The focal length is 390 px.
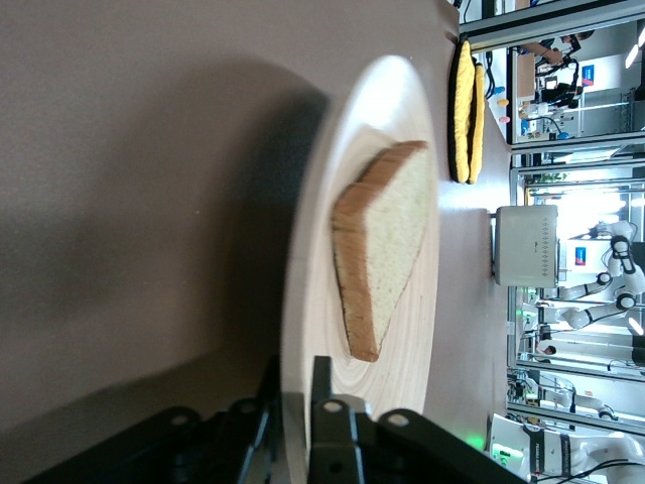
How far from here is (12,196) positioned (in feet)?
0.369

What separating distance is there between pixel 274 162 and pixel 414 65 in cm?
32.6

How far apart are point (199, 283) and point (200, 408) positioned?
56 mm

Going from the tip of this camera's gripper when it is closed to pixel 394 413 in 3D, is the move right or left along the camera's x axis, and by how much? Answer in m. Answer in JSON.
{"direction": "right", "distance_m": 0.030}

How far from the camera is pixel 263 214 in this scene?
0.704 ft

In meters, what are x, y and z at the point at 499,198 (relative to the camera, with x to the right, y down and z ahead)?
(0.611, -0.170, 1.370)

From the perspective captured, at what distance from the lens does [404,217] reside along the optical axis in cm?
23.8

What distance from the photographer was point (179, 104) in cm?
16.4

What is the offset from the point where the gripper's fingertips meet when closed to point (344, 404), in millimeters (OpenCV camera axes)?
(16, -13, -44)

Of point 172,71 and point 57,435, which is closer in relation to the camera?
point 57,435

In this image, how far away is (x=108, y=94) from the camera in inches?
5.39

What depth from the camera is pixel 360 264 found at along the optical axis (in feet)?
0.659

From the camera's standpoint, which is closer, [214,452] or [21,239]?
[214,452]

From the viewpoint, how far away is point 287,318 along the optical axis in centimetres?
13.7

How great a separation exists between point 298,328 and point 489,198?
44.42 inches

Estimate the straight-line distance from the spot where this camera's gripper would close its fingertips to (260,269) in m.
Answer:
0.073

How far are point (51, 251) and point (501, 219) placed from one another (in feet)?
4.077

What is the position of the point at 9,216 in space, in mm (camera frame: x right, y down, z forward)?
(-91, -9, 112)

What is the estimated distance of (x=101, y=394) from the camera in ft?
0.444

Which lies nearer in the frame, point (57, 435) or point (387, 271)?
point (57, 435)

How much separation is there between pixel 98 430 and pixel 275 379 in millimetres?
63

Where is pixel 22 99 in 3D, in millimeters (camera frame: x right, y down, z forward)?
(-90, -43, 115)

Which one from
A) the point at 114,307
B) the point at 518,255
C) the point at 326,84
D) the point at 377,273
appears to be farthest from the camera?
the point at 518,255

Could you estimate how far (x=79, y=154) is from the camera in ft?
0.422

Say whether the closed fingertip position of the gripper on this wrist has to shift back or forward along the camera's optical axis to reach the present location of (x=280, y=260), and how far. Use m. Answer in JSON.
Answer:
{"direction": "forward", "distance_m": 0.064}

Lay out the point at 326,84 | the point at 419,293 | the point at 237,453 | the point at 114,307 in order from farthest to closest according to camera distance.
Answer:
the point at 419,293 → the point at 326,84 → the point at 114,307 → the point at 237,453

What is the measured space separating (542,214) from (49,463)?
1.242 meters
